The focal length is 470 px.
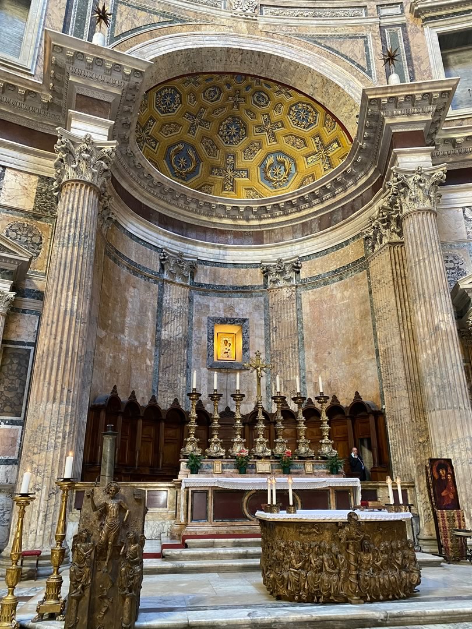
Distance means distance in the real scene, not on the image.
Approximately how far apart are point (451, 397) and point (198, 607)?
277 inches

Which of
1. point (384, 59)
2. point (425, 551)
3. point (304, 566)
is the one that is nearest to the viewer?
point (304, 566)

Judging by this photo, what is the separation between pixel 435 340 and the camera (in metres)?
10.1

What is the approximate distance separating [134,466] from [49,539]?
469 centimetres

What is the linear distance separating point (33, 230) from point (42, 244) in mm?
386

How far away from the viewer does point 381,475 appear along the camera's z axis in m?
11.7

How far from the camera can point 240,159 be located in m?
17.7

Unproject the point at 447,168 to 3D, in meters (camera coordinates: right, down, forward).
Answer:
(5.75, -3.99, 12.89)

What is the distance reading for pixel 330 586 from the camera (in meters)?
4.96

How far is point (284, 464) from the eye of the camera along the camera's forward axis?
30.9 ft

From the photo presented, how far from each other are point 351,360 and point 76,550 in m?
11.0

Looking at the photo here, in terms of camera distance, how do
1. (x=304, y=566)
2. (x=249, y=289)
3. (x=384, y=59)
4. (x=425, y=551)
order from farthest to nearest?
(x=249, y=289) → (x=384, y=59) → (x=425, y=551) → (x=304, y=566)

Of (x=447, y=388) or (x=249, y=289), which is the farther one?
(x=249, y=289)

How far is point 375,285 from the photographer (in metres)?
13.4

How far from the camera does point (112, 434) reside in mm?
4645

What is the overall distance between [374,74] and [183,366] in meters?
11.0

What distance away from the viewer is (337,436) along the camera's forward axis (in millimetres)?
13477

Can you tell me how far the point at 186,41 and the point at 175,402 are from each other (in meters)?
10.9

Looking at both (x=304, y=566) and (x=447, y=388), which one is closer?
(x=304, y=566)

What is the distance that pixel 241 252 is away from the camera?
17.1m

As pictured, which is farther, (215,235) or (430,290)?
(215,235)

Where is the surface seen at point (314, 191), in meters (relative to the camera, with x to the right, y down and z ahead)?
(2.64, -4.13, 15.95)

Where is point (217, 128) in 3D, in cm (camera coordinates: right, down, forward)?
(-66, -673, 1714)
